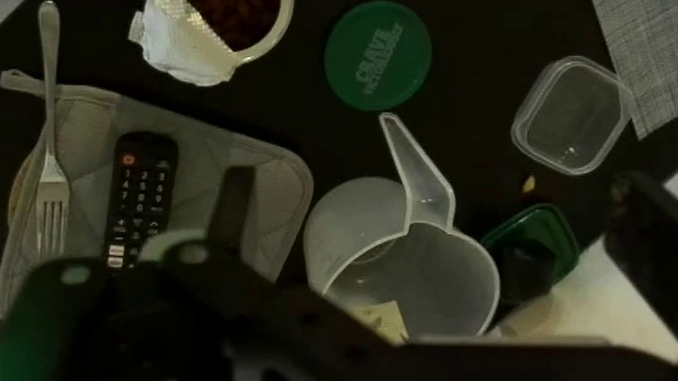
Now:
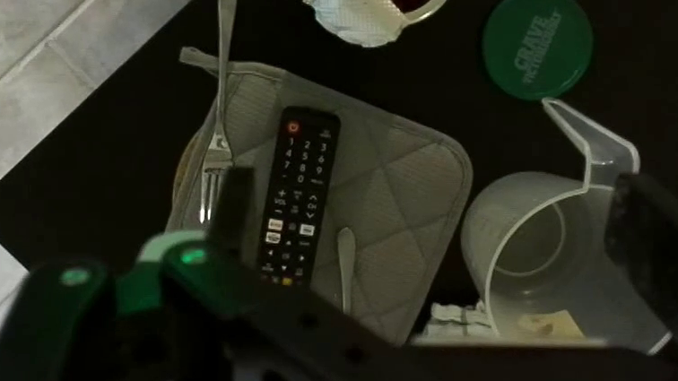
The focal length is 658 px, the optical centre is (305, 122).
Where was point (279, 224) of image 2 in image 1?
[120, 250]
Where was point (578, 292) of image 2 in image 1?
[407, 282]
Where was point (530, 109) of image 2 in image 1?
[370, 118]
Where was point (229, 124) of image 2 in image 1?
[61, 151]
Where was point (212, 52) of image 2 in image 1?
[38, 76]
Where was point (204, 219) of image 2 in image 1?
[41, 248]
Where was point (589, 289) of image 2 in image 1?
[417, 279]
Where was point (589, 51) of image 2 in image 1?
[428, 62]
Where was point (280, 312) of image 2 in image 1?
on the gripper
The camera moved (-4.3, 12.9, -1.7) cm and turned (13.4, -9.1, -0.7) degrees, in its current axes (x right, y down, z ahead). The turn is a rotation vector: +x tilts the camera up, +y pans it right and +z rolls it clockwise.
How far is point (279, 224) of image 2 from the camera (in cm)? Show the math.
In image 1: (120, 250)
Lens distortion: small
Corrected for the turn = (120, 250) rotated by (-13.4, 9.1, 0.7) degrees = (217, 412)
Parallax in y = 412 - 224 = 188 px
Pixels from centre = 412 - 122 = 290 px
Depth = (focal length × move down - pixels from centre × move ahead) / parallax = (658 × 12.9 - 290 × (-1.7)) / 188 = (8488.2 - (-493)) / 188 = 8981.2 / 188 = 47.8 cm
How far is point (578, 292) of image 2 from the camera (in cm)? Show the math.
In image 1: (407, 282)
Lens distortion: small
Corrected for the turn = (407, 282) rotated by (-13.4, 9.1, 0.7) degrees = (530, 471)
Parallax in y = 471 - 292 = 179 px
Pixels from centre = 471 - 122 = 349 px
Depth = (focal length × move down - pixels from centre × move ahead) / parallax = (658 × 12.9 - 349 × (-1.7)) / 179 = (8488.2 - (-593.3)) / 179 = 9081.5 / 179 = 50.7 cm
